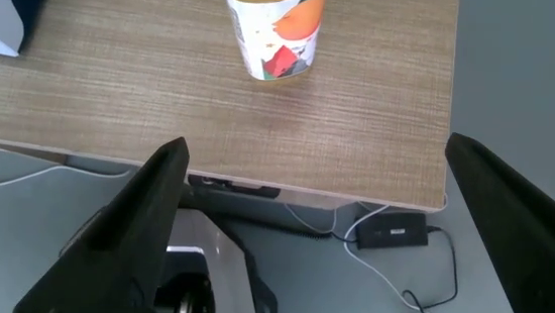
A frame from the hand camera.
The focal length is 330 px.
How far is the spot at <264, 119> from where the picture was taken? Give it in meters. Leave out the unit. 0.299
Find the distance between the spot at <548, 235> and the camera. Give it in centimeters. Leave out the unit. 7.3
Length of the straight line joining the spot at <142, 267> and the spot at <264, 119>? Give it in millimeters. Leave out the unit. 225
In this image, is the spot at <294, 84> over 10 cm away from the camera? Yes
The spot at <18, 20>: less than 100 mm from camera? No
